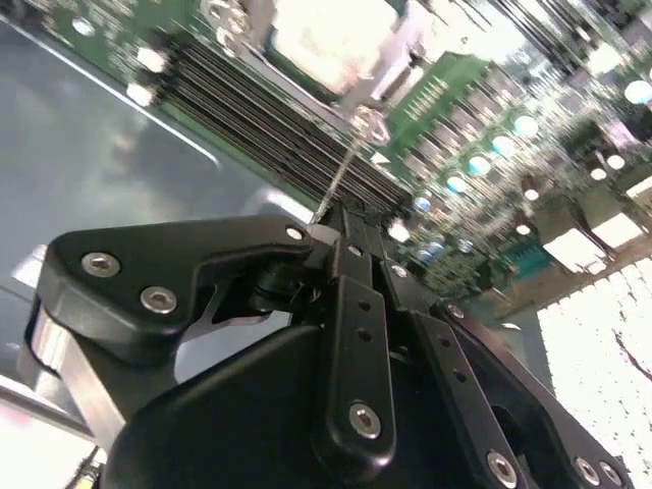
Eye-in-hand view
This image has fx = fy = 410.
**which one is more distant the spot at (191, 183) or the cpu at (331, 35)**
the spot at (191, 183)

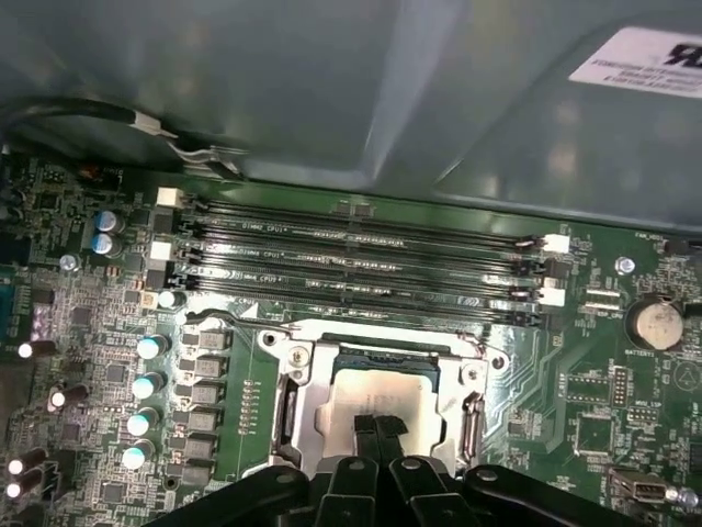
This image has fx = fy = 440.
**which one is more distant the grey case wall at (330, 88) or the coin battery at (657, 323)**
the coin battery

